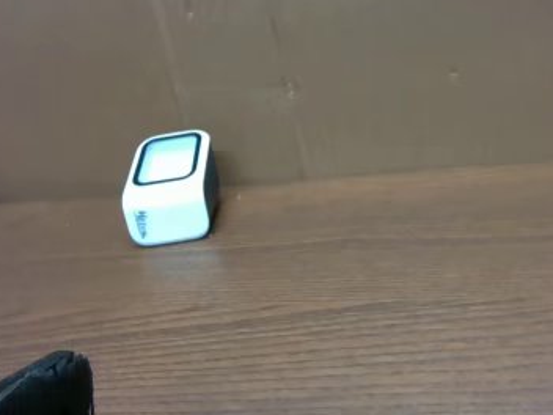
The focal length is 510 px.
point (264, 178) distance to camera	68.3 centimeters
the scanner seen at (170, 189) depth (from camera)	55.8 centimeters
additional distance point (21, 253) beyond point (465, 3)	11.9 centimeters
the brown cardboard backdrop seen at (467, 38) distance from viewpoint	53.6 centimeters
